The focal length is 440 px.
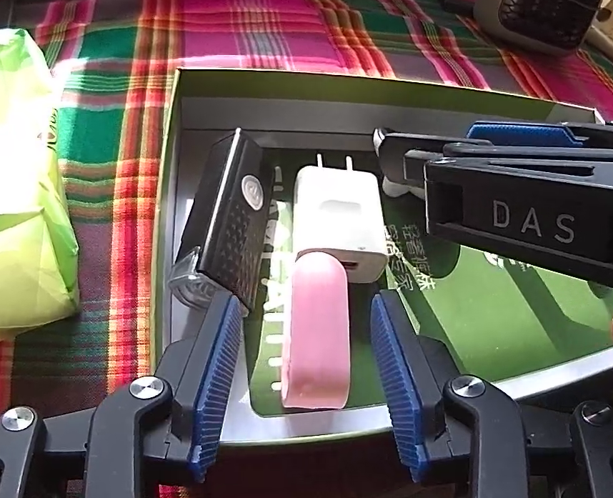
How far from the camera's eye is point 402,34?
0.29 m

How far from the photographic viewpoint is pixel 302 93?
18.7 cm

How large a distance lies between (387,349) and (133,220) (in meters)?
0.11

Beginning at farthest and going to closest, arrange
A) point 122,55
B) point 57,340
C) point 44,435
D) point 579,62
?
point 579,62
point 122,55
point 57,340
point 44,435

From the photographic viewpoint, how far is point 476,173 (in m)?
0.09

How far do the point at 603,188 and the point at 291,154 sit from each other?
0.15 meters

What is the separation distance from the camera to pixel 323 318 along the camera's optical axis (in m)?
0.13

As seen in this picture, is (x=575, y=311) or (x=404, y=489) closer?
(x=404, y=489)

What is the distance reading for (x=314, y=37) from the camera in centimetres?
26.7

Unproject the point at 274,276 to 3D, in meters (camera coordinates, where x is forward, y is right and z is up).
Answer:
(0.162, -0.012, -0.010)

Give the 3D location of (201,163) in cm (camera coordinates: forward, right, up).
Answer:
(18.5, -4.6, 3.7)

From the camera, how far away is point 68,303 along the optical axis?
0.429ft

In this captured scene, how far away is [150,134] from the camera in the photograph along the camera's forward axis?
191 millimetres

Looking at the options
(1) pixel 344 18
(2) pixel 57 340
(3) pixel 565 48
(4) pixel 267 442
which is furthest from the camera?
(3) pixel 565 48

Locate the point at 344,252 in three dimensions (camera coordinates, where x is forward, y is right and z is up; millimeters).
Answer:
(151, 13, -1)

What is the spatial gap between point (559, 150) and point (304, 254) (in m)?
0.09

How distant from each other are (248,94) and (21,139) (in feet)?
0.32

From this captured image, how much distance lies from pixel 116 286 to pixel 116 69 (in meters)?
0.13

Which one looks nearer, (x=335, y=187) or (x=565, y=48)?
(x=335, y=187)

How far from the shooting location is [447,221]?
0.328 ft

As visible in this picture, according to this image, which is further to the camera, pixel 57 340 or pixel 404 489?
pixel 57 340

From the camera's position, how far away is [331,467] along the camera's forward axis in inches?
5.08

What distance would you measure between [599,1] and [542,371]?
32.8 cm
